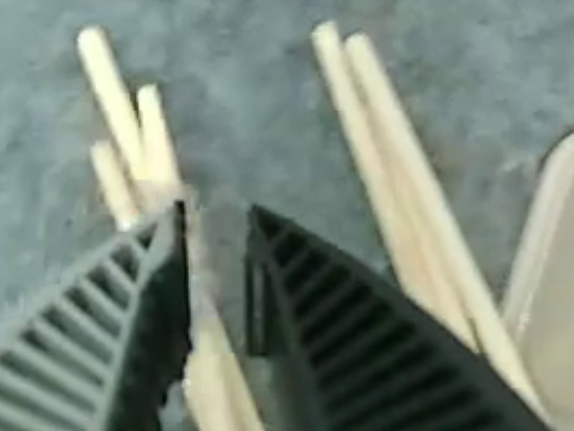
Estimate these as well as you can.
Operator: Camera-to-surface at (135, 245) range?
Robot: ~123 millimeters
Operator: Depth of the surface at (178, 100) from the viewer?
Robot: ~195 millimeters
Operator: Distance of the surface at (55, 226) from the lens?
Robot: ~184 millimeters
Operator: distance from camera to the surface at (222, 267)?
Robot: ~194 millimeters
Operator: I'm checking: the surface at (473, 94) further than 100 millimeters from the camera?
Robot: Yes
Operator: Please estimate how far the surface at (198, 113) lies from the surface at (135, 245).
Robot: ~77 millimeters
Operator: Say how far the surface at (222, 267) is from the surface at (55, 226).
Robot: ~33 millimeters
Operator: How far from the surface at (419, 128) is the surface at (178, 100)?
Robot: ~52 millimeters
